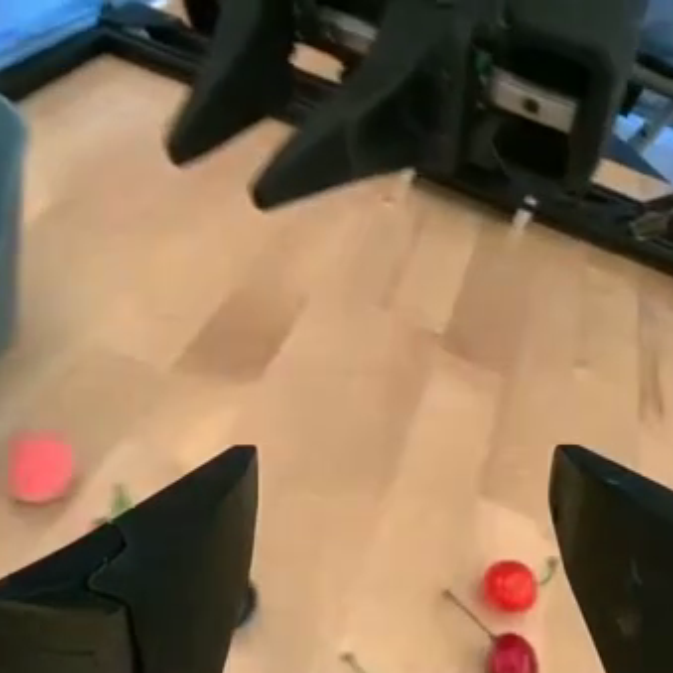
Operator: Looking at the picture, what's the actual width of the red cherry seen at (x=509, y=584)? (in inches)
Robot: I'd put it at 1.0 in.
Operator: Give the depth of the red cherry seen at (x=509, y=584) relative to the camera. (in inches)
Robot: Roughly 12.1 in.
